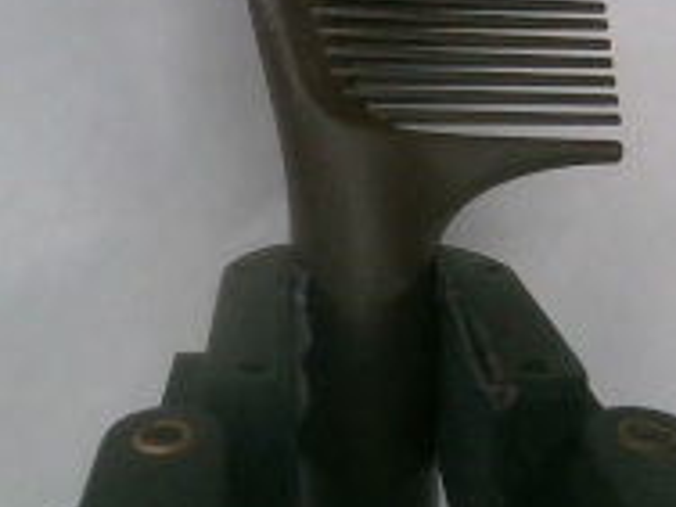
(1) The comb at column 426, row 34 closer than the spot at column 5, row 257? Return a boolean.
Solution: True
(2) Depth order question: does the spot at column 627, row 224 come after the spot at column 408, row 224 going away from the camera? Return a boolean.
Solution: True
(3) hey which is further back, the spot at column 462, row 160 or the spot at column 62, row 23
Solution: The spot at column 62, row 23
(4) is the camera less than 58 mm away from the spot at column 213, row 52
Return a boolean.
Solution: False
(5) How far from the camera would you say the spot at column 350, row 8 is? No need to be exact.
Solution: 91 mm
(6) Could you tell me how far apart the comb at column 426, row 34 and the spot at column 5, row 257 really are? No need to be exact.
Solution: 78 mm
